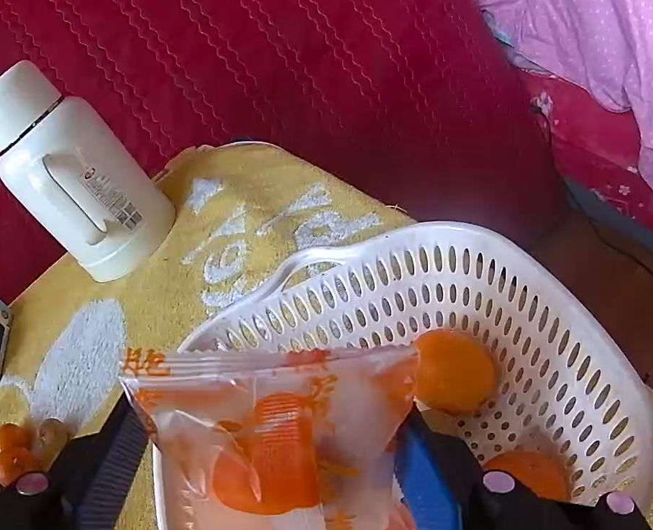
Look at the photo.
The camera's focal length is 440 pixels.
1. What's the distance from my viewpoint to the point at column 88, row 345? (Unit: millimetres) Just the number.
356
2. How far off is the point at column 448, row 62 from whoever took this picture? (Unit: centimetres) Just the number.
90.4
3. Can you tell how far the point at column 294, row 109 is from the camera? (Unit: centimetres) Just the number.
84.4
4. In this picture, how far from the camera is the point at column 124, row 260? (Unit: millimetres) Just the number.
422
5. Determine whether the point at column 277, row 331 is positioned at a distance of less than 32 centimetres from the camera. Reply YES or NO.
YES
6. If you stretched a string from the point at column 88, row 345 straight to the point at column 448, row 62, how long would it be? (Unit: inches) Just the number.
36.0
